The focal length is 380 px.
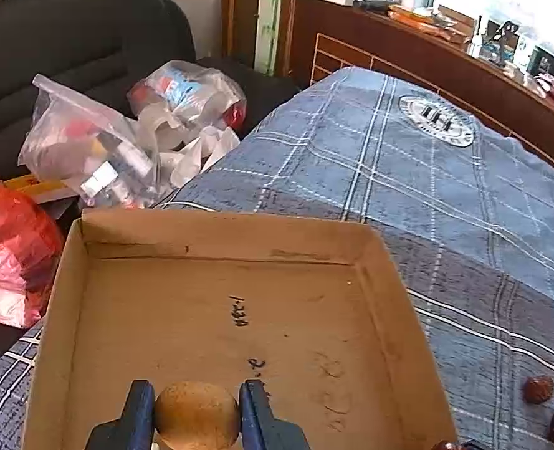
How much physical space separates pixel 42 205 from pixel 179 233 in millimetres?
589

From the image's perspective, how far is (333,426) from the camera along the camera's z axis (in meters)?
0.189

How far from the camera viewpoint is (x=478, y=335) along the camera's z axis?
0.870 feet

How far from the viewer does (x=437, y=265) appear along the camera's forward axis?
297 millimetres

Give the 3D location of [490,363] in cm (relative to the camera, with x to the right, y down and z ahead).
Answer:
(16.8, 9.4, 24.7)

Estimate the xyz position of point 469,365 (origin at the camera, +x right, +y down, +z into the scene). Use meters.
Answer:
(0.146, 0.093, 0.243)

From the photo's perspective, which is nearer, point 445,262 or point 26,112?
point 445,262

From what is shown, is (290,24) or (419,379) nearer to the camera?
(419,379)

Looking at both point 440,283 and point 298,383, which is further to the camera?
point 440,283

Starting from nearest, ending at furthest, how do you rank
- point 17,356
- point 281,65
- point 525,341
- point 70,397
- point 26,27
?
point 70,397
point 17,356
point 525,341
point 26,27
point 281,65

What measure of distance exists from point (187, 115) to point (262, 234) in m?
0.642

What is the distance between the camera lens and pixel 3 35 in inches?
26.50

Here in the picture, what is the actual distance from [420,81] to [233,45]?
0.714m

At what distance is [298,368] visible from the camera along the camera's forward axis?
211mm

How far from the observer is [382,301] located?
0.819 feet

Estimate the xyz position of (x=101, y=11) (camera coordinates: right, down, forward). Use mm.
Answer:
(-424, -598, 843)

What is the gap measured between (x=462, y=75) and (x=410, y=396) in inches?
31.69

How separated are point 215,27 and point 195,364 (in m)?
1.431

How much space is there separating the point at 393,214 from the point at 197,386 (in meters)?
0.284

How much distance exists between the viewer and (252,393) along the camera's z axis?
0.105 m

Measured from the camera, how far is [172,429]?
9.9 centimetres

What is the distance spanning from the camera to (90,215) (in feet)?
0.708

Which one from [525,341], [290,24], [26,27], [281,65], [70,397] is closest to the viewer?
[70,397]
